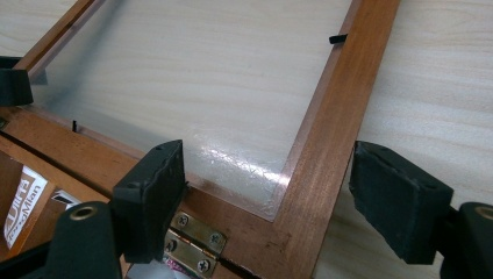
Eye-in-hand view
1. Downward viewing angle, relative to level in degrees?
63°.
